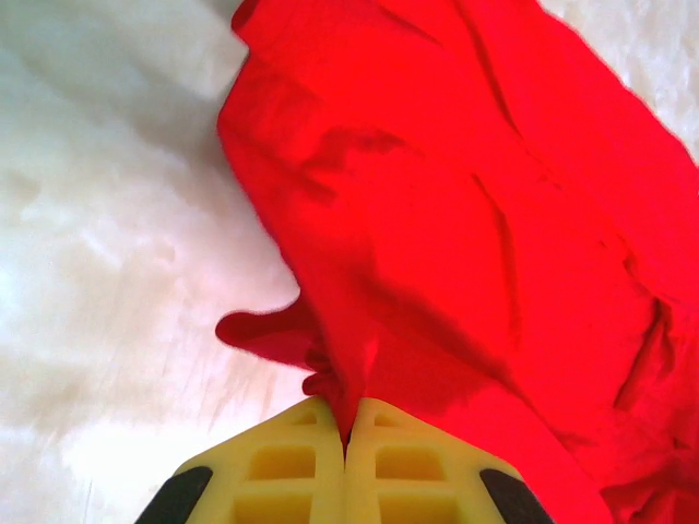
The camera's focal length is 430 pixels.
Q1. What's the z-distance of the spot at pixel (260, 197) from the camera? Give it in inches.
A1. Roughly 7.6 inches.

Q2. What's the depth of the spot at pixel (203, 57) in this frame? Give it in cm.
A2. Roughly 17.9 centimetres.

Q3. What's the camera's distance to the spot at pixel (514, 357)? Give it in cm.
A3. Roughly 28.8 centimetres.

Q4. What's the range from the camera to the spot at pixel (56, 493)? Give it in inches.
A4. Roughly 6.8 inches.

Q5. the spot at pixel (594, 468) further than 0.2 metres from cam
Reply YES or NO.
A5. YES.

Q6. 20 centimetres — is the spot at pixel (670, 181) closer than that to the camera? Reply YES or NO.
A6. NO.

